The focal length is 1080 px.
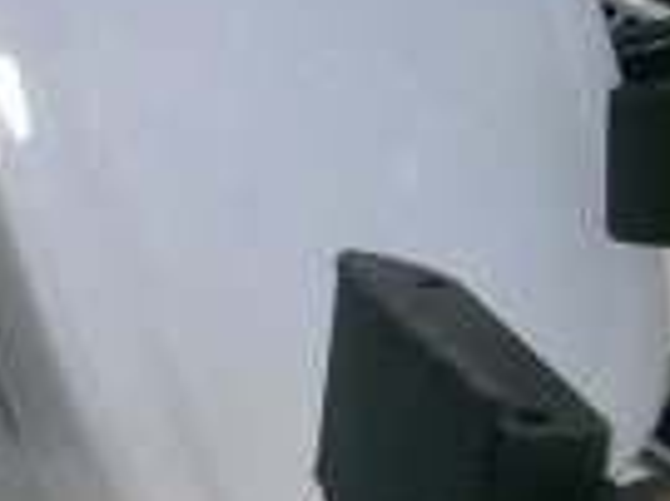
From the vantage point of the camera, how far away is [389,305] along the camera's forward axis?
0.10 m

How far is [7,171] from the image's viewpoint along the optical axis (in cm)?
12.4

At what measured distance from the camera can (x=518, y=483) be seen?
0.08m

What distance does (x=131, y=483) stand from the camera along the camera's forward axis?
12.9cm

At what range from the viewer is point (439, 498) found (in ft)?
0.29

